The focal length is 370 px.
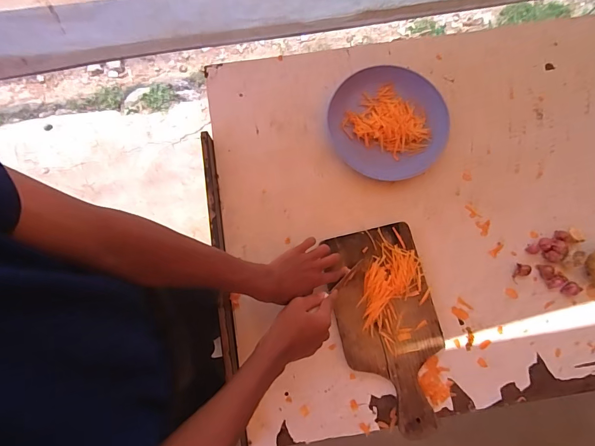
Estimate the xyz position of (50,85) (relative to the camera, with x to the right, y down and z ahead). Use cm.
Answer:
(-116.4, -64.8, 174.6)

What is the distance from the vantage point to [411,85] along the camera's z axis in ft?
2.300

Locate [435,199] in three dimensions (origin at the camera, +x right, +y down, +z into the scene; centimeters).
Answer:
(25.7, -4.3, 69.1)

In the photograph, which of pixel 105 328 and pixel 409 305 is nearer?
pixel 105 328

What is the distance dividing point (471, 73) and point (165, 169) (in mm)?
1095

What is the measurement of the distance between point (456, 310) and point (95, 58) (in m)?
0.877

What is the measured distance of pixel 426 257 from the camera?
2.190 ft

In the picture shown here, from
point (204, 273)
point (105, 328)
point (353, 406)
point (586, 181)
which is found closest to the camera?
point (105, 328)

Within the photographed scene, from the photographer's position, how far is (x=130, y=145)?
1.511 metres

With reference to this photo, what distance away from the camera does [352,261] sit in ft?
2.126

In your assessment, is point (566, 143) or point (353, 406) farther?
point (566, 143)

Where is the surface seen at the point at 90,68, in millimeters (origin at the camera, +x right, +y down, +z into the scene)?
(-960, -717, 1721)

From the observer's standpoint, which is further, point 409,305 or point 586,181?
point 586,181

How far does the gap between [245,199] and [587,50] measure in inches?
30.14

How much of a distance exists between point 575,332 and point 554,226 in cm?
18.9

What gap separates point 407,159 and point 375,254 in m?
0.192

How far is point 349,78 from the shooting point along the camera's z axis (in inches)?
27.91

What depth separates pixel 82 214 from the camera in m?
0.306

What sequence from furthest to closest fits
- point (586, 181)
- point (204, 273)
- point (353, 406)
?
point (586, 181), point (353, 406), point (204, 273)

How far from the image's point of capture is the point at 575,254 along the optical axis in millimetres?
639

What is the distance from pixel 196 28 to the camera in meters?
0.764

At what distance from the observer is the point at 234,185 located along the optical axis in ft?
2.264

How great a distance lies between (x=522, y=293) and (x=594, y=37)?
56.9 centimetres
